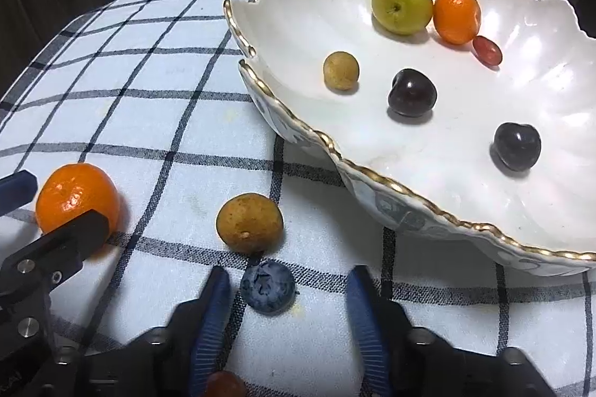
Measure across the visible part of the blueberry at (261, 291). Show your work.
Physical span ≈ 2.1 cm
Endpoints: (244, 300), (293, 276)
Span in pixels = √((293 − 244)² + (300 − 276)²) = 55 px
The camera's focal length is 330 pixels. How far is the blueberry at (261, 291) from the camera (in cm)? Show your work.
Depth = focal length × physical span ÷ span in pixels = 330 × 2.1 ÷ 55 = 12.6 cm
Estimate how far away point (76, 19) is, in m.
0.29
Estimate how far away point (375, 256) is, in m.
0.14
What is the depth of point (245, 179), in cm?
16.3
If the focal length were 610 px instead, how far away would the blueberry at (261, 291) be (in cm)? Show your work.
Depth = focal length × physical span ÷ span in pixels = 610 × 2.1 ÷ 55 = 23.3 cm
